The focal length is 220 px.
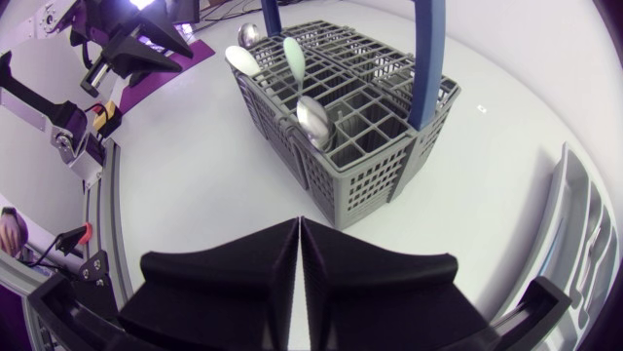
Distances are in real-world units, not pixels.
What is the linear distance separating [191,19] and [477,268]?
104.6 centimetres

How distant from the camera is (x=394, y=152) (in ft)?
0.426

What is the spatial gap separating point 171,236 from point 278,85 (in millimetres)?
228

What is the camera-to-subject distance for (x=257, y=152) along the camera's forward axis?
0.978ft

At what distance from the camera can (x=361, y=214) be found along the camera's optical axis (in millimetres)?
204

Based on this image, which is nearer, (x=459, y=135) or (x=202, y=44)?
(x=459, y=135)

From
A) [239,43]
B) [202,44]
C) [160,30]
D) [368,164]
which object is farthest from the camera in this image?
[202,44]

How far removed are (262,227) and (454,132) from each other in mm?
295

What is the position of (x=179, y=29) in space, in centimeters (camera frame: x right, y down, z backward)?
(-65.2, -71.5, -88.2)

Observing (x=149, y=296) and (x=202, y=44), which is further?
(x=202, y=44)

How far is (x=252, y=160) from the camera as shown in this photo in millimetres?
292

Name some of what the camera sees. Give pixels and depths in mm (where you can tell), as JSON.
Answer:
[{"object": "white spoon", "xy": [244, 60], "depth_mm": 190}, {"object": "organizer", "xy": [584, 224]}]

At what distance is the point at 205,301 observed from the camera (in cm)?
3.5

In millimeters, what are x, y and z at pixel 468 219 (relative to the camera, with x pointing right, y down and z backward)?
(192, 64, -197)

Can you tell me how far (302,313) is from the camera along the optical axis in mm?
176

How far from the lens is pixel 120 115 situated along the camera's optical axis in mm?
448

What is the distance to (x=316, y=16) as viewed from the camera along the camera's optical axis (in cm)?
60.6

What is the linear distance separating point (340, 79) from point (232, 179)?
0.604 feet
